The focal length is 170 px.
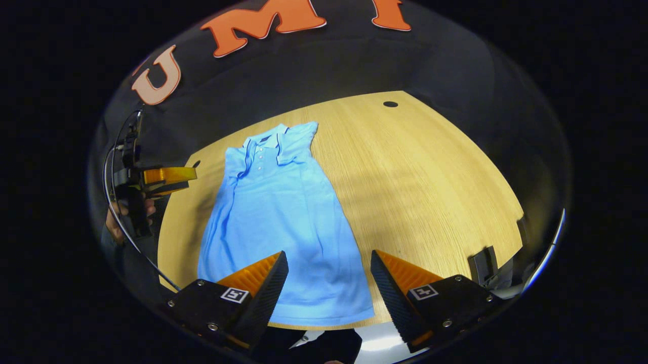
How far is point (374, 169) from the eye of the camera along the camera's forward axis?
1.019 ft

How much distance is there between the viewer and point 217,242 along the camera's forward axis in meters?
0.268

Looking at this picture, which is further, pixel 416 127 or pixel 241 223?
pixel 416 127

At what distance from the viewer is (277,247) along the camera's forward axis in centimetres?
24.7

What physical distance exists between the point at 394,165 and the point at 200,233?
491mm

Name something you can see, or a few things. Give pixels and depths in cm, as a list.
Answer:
- shirt (283,212): 28.9 cm

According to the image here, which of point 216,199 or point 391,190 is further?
point 216,199

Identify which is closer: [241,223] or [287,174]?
[241,223]

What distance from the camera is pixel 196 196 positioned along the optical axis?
0.400 metres

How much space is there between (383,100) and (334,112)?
200 millimetres

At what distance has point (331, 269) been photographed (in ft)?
0.684

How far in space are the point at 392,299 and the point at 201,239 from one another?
0.414 m

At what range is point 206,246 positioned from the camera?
267mm

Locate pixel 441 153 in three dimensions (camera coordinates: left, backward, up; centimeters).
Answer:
(-26.2, -29.2, 8.4)

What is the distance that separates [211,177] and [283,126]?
12.14 inches

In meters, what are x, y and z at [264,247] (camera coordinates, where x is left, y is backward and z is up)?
(0.105, -0.251, -0.122)

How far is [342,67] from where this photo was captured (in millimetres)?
421

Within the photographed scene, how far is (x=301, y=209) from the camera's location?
0.285m
